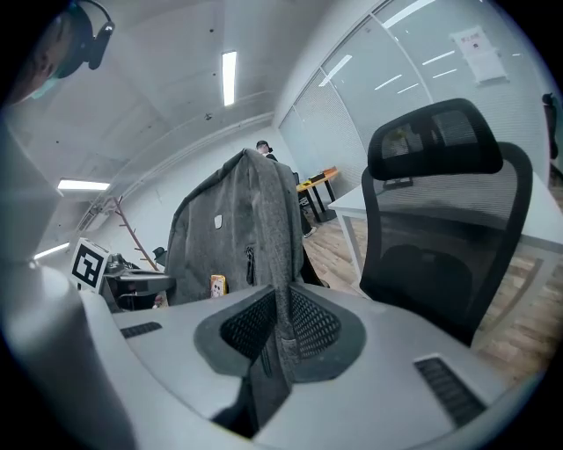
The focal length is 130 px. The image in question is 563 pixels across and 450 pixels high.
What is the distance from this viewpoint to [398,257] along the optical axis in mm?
336

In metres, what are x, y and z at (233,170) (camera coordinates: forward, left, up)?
(0.177, 0.073, 0.073)

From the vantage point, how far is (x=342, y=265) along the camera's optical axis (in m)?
1.244

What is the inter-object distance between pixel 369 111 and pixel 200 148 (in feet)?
11.583

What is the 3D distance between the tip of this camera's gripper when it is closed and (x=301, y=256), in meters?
0.032

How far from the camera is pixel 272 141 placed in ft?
10.971

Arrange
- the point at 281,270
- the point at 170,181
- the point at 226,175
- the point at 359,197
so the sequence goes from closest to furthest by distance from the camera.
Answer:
1. the point at 281,270
2. the point at 226,175
3. the point at 359,197
4. the point at 170,181

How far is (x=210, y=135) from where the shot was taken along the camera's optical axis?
2574mm

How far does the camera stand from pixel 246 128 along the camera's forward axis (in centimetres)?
313.1

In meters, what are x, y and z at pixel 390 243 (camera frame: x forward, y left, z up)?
(0.367, -0.347, -0.072)

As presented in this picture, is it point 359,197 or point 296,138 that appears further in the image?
point 296,138

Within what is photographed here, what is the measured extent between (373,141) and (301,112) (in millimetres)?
2699

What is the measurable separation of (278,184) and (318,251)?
1.650 meters

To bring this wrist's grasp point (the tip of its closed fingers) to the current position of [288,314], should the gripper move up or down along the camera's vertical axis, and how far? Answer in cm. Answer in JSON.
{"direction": "down", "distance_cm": 2.5}

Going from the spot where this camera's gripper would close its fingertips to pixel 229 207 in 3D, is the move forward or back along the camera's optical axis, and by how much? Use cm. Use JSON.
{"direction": "forward", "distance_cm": 7.1}

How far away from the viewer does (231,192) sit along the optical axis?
17.5 cm

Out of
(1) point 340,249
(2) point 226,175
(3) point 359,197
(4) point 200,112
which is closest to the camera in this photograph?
(2) point 226,175

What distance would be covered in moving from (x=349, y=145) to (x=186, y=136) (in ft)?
11.674

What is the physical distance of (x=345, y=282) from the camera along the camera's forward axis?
1.053m

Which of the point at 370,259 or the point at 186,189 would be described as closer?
the point at 370,259

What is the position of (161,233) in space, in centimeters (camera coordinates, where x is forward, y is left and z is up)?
(286.9, 336.2, -33.4)

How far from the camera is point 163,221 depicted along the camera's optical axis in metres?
2.860

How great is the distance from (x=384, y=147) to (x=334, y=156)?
223.9 centimetres

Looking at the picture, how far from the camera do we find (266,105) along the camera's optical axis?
9.573 feet

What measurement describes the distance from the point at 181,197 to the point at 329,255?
367.7 centimetres

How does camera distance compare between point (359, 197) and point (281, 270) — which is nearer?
point (281, 270)

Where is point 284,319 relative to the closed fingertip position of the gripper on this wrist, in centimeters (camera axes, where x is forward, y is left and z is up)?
(-0.8, -0.7, -3.1)
